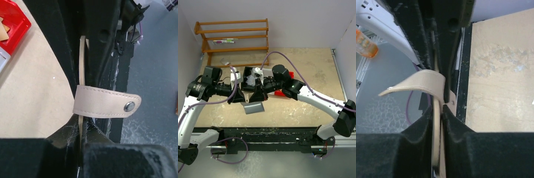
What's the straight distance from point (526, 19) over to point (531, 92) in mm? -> 268 millimeters
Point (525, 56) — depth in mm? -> 436 millimeters
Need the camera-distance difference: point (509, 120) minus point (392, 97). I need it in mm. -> -198 millimeters
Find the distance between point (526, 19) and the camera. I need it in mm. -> 493 millimeters
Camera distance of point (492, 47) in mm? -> 498 millimeters
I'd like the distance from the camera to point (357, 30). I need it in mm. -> 655 millimeters
